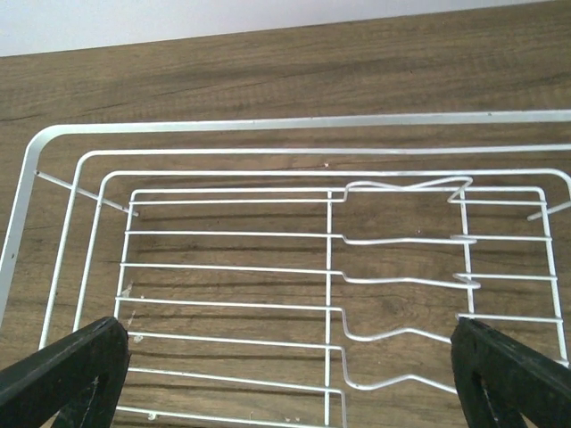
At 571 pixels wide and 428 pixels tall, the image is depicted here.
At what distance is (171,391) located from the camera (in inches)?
11.90

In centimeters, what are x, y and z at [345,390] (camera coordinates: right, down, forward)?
(5.1, 14.5, 28.5)

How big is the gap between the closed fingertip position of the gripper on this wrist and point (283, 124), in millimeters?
162

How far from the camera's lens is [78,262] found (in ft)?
1.136

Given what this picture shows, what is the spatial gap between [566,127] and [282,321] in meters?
0.313

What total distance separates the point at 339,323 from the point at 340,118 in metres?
0.174

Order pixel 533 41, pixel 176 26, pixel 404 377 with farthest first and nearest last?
pixel 176 26
pixel 533 41
pixel 404 377

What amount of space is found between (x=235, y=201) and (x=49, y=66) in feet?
0.996

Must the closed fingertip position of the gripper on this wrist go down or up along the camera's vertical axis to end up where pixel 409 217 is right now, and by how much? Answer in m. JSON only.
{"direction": "up", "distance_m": 0.032}

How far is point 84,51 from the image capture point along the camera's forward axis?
1.370ft

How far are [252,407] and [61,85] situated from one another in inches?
16.24

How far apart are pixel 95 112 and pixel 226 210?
0.655 feet

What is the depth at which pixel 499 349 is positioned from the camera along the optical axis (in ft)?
0.241

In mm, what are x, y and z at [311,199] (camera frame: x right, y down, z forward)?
(26, -14, 331)

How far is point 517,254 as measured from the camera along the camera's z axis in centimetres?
29.3

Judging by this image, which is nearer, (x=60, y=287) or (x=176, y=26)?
(x=60, y=287)

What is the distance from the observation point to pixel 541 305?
0.922 feet

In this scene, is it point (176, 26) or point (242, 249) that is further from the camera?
point (176, 26)

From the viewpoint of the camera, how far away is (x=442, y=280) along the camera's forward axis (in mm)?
296

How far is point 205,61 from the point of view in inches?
15.31

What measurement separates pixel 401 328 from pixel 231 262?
16.0 cm

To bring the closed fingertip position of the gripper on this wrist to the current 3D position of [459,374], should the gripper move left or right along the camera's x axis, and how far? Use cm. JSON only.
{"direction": "right", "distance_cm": 4.4}

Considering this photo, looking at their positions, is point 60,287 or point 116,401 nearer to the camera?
point 116,401

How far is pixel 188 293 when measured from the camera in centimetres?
32.3

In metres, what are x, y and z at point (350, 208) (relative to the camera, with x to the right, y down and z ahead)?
(0.062, -0.005, 0.323)

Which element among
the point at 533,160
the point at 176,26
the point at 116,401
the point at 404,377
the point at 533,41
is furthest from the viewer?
the point at 176,26

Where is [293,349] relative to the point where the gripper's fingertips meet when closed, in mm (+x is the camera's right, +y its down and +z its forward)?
(6, 82, 203)
